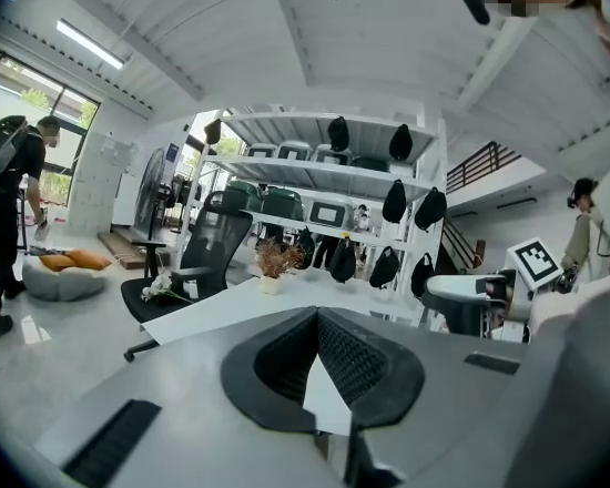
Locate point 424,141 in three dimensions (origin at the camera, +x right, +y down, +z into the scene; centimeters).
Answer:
(91.2, -77.3, 96.6)

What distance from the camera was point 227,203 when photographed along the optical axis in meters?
1.073

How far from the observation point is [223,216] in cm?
109.9

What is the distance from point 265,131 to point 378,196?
1.293 meters

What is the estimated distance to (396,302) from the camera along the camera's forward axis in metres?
1.051

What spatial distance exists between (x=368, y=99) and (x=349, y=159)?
44.46 inches

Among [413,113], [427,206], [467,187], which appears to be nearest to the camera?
[427,206]

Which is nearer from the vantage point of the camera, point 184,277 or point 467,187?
point 184,277

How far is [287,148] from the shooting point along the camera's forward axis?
121.7cm

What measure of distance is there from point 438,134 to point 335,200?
91.4 centimetres

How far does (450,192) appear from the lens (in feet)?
13.039

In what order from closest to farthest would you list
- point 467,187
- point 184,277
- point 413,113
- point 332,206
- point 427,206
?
1. point 184,277
2. point 427,206
3. point 332,206
4. point 413,113
5. point 467,187

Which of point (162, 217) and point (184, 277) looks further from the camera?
point (162, 217)

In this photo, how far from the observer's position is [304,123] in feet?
3.911

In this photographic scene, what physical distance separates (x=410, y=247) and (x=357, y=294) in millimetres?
456

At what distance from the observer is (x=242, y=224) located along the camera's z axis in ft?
3.409

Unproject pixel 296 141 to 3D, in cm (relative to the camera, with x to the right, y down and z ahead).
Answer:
(-7.4, -82.8, 120.8)

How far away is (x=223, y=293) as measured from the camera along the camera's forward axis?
0.651m

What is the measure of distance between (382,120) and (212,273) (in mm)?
1432

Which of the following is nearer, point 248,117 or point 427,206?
point 427,206

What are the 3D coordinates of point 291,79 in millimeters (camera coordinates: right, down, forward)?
(-202, -2067, 1545)

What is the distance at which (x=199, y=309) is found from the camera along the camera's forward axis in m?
0.485

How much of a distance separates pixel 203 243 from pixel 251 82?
7.549 feet
